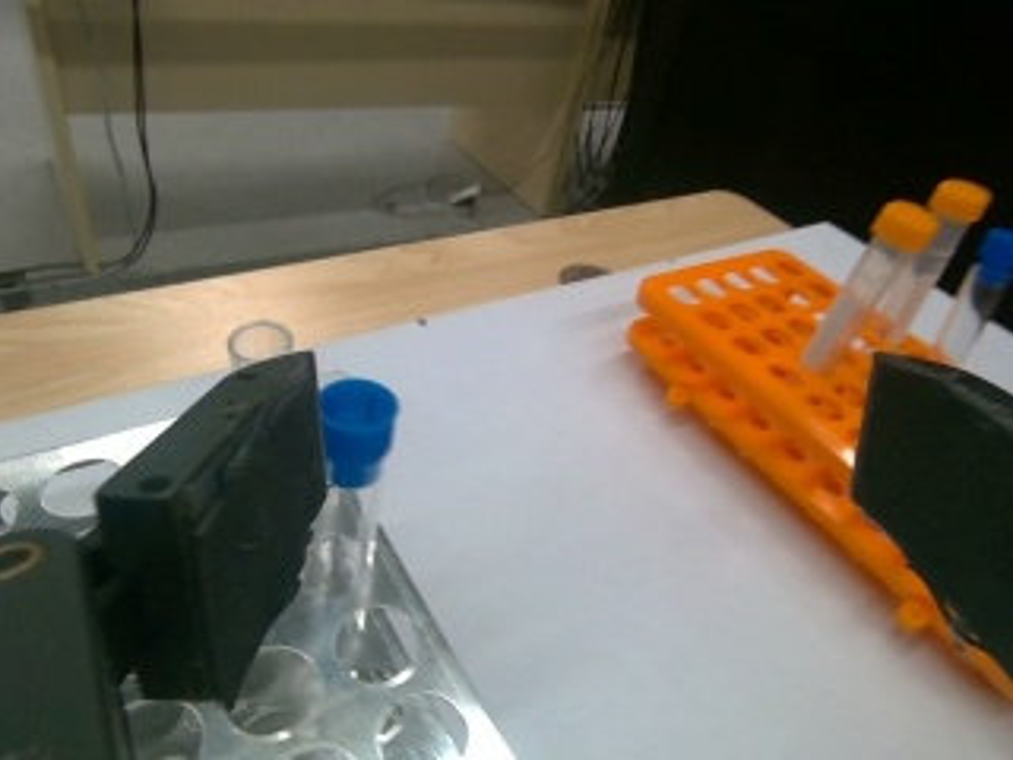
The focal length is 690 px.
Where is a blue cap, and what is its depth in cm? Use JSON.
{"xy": [359, 403], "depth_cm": 12.7}
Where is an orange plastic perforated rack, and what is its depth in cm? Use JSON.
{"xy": [726, 327], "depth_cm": 33.8}
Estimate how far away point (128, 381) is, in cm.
32.3
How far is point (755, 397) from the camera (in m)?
0.308
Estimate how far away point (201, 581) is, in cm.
6.5
